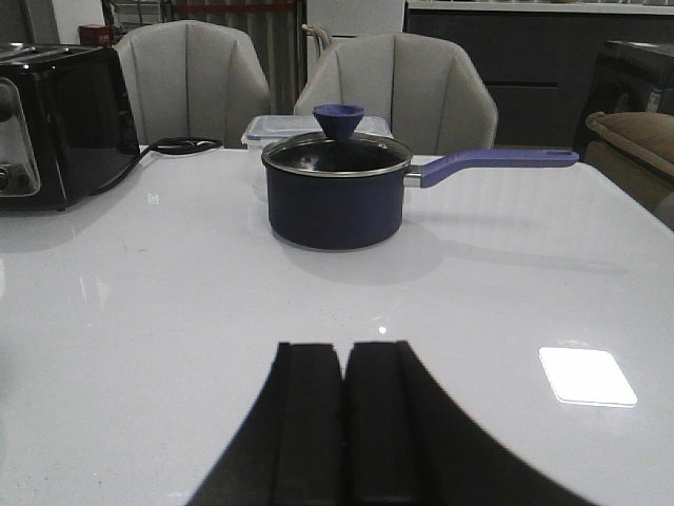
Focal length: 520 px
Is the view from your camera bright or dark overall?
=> Bright, with reflections on the tabletop
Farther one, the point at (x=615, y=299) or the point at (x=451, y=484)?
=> The point at (x=615, y=299).
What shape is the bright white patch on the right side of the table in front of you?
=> Roughly a four-sided rectangle
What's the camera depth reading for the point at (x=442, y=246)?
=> ~611 mm.
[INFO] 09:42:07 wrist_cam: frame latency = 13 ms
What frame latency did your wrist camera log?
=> The logged frame latency was 13 ms.
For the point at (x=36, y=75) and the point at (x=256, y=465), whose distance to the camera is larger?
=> The point at (x=36, y=75).
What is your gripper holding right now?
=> The gripper isn't holding anything.
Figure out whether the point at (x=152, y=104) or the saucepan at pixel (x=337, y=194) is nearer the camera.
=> The saucepan at pixel (x=337, y=194).
